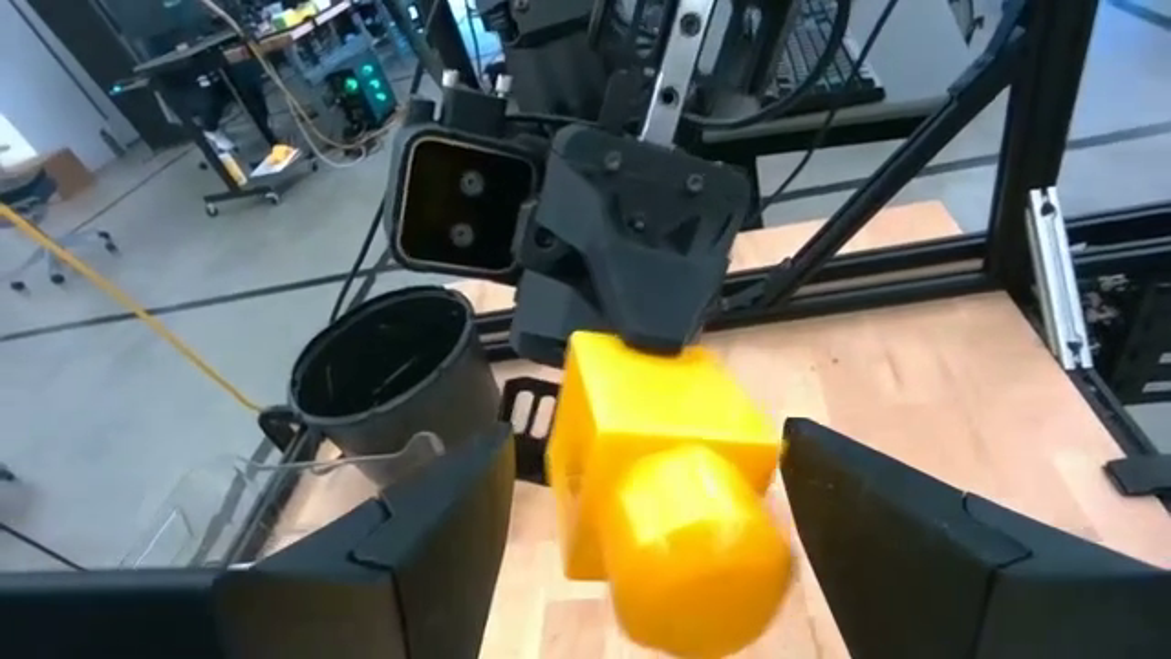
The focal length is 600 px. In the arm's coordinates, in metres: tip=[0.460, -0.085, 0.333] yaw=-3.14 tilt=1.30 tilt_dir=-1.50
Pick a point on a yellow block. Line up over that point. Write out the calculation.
Yellow block: pixel (659, 458)
Going straight down, the gripper lands at: (644, 438)
Error right in the picture ~ 0.003 m
Error up in the picture ~ -0.010 m
Picture right, in the arm's axes = (cos(yaw), sin(yaw)) = (cos(-3.14), sin(-3.14)) = (-1.000, -0.002)
Picture up, in the arm's axes = (-sin(yaw), cos(yaw)) = (0.002, -1.000)
Move = error right * picture right + error up * picture up = 0.003 * (-1.000, -0.002) + (-0.010) * (0.002, -1.000) = (-0.003, 0.010) m
Goal = tip + move = (0.460, -0.085) + (-0.003, 0.010) = (0.457, -0.075) m
Length of the move = sqrt((-0.003)**2 + 0.010**2) = 0.010 m
Lined up already (within 0.02 m)? 0.010 < 0.02, so yes
